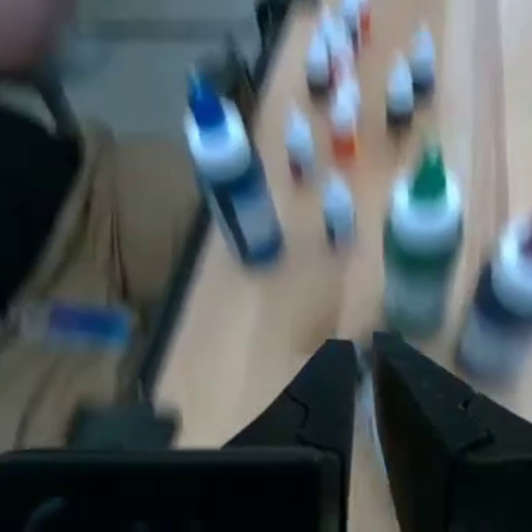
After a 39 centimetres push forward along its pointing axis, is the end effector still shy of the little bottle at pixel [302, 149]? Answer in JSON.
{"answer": false}
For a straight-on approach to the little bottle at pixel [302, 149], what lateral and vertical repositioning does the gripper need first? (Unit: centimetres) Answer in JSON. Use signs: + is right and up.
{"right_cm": -2.0, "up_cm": 2.0}
